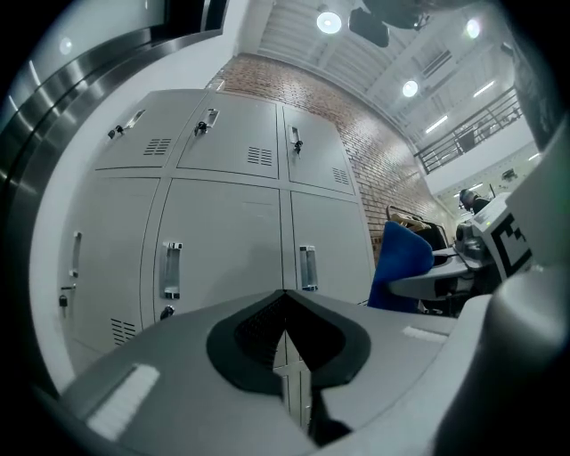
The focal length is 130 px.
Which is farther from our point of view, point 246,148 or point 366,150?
point 366,150

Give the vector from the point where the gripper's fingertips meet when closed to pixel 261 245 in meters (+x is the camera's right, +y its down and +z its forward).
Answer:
(-0.059, -0.012, 0.173)

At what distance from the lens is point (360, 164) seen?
61.74 inches

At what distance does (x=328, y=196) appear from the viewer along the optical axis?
1.299 feet

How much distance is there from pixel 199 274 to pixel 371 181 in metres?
1.98

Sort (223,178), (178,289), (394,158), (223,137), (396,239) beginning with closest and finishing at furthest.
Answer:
(396,239)
(178,289)
(223,178)
(223,137)
(394,158)

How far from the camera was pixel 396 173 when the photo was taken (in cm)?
205.9

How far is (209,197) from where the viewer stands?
271 millimetres

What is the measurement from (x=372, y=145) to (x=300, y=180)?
260.0 centimetres

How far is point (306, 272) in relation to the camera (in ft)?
0.99

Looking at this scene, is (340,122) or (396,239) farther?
(340,122)

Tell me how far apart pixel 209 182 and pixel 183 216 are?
0.326 feet

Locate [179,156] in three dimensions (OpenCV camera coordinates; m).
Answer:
(-0.269, -0.178, 0.267)

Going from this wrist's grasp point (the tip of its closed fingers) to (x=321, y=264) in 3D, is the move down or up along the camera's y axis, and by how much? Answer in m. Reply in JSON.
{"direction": "down", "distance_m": 0.041}

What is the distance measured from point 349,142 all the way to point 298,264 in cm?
207.2

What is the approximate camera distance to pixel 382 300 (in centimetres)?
13.3

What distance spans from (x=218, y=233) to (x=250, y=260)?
86 millimetres

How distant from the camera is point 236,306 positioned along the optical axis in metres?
0.08

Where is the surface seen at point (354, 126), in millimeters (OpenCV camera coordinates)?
(1235, -1789, 1943)

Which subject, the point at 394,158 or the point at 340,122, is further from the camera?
the point at 394,158

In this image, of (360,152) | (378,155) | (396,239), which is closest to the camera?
(396,239)

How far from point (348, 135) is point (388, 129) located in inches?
109.94

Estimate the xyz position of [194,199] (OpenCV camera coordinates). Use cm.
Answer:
(-19.7, -5.7, 25.7)

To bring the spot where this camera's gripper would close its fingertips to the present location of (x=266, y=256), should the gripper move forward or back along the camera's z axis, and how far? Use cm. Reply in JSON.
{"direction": "forward", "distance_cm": 17.0}

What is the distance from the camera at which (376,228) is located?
4.155 feet

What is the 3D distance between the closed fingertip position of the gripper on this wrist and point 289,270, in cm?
18.5

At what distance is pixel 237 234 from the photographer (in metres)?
0.27
